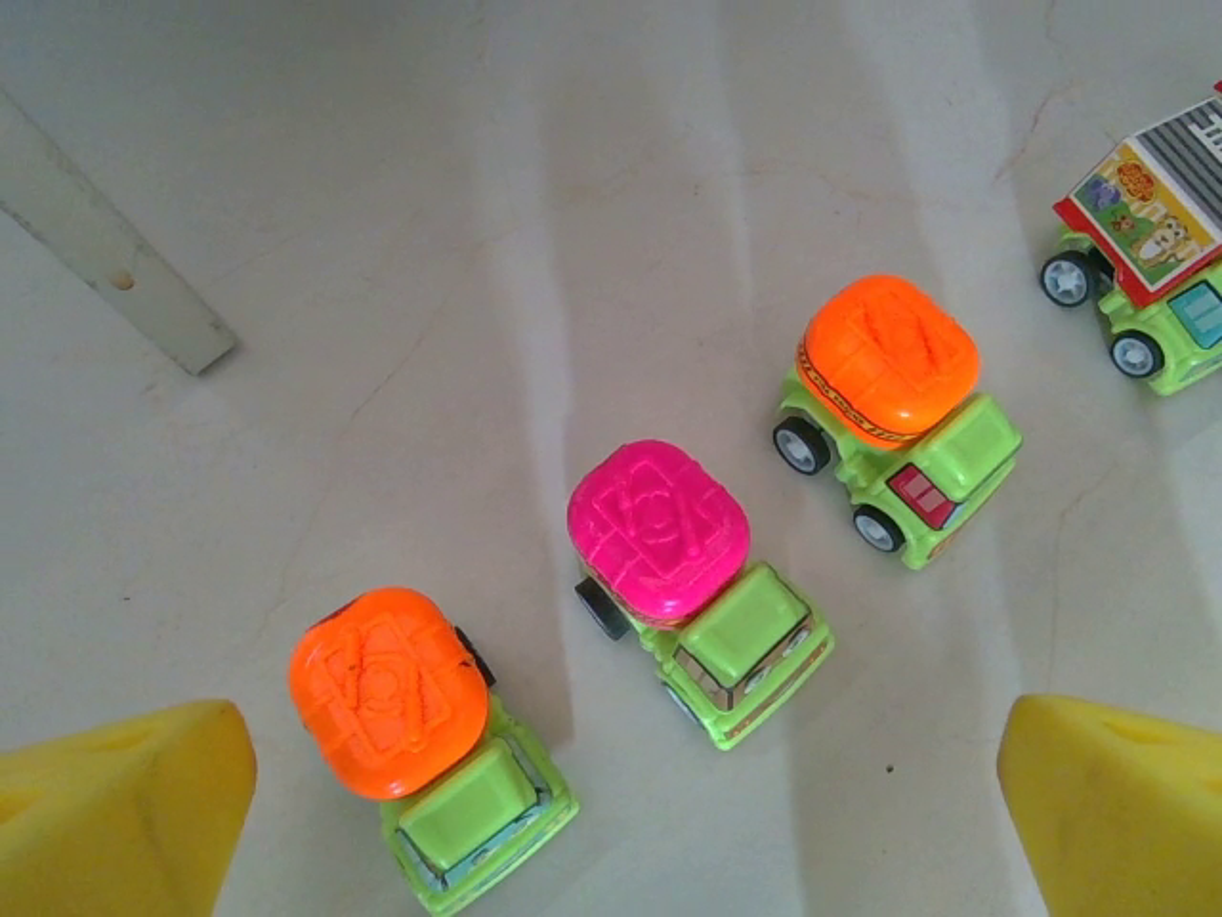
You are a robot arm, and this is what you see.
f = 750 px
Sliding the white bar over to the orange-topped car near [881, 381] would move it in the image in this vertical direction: down.
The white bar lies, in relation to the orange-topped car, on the left side of it in the image.
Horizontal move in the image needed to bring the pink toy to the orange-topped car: right.
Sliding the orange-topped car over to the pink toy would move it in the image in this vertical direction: down.
